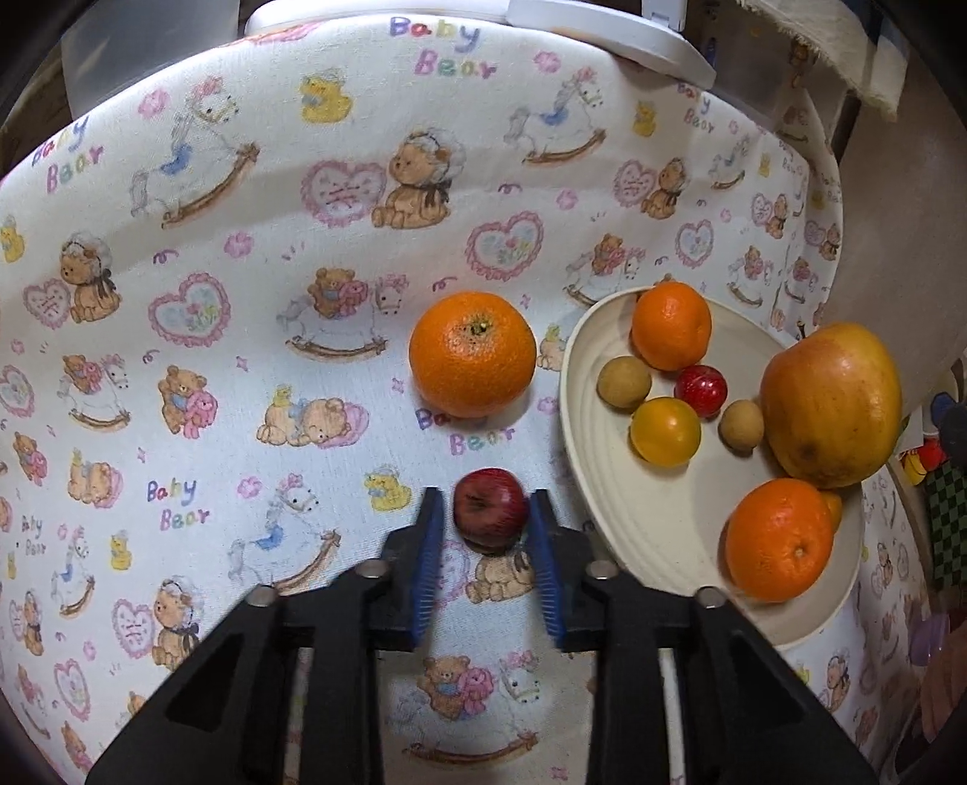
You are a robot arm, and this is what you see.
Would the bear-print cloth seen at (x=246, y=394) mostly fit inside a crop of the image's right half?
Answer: no
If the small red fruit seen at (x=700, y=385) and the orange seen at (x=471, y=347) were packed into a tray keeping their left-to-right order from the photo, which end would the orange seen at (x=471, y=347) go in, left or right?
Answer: left
